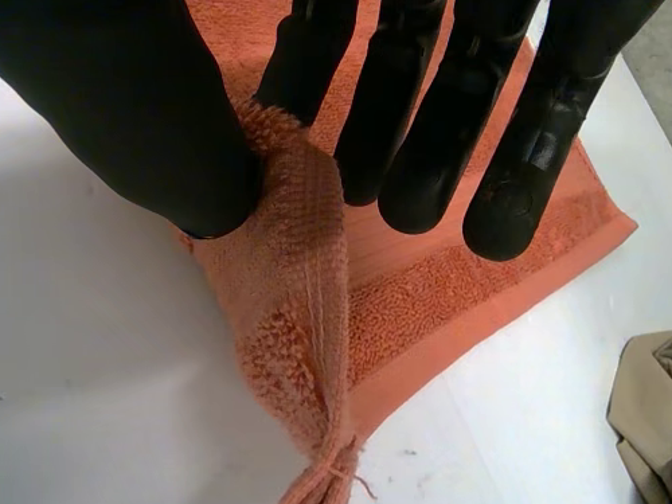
Query: distance camera the point at 549,347
(Unit: centimeters)
Result: 26.9
Query: I'd like the distance from the camera to the point at 402,45. (Unit: centimeters)
Result: 13.0
Query: As seen in the photo, which lies farther from the camera: the point at 39,175 or the point at 504,277?
Result: point at 504,277
